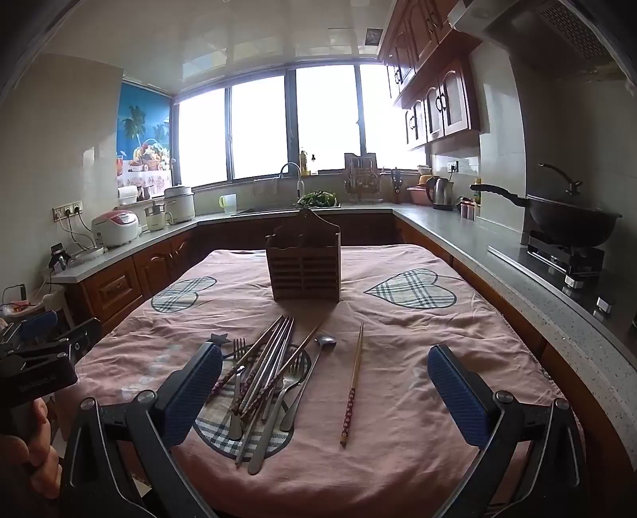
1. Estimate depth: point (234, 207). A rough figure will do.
1.99m
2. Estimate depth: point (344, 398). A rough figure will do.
0.27m
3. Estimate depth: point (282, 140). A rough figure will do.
2.12m
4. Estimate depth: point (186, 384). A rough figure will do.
0.07m
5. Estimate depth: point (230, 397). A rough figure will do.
0.27m
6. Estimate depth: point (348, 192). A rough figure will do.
1.89m
